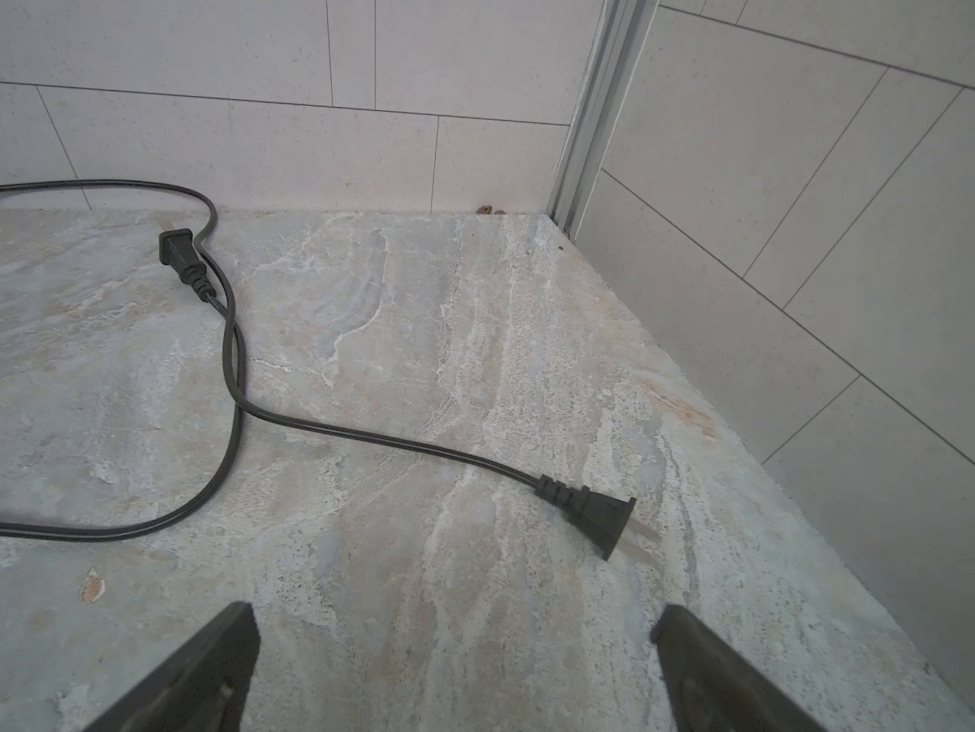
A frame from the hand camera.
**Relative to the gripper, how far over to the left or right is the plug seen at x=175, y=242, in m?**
I'd say 0.186 m left.

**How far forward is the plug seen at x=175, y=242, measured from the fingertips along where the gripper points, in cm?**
22.0 cm ahead.

